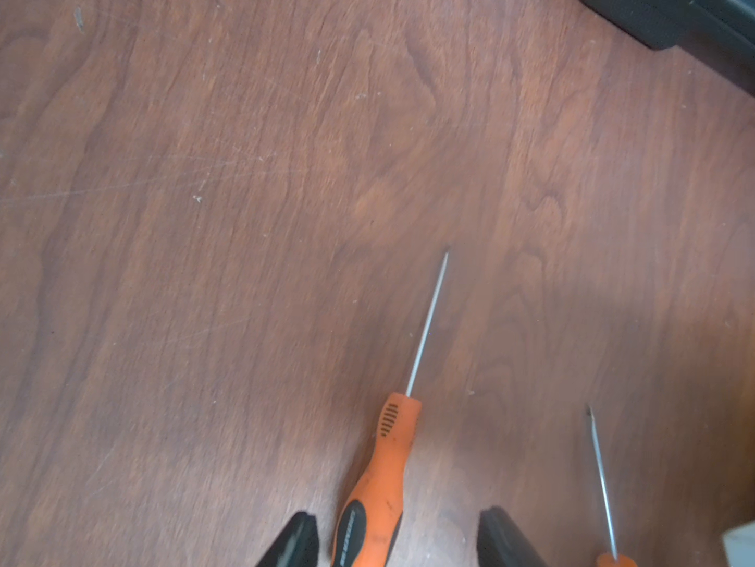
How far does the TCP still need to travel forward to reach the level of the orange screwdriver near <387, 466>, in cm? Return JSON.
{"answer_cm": 4.5}
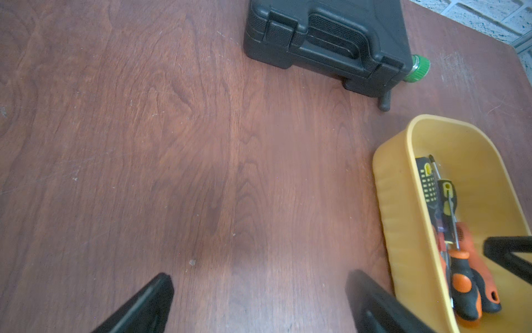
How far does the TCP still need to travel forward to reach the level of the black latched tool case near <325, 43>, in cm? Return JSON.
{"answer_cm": 23.8}
